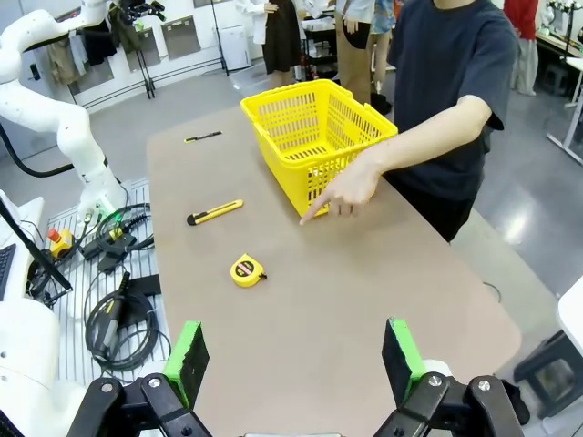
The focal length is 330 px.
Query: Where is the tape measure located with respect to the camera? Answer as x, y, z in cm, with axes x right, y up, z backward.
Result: (-8.6, -8.4, -64.3)
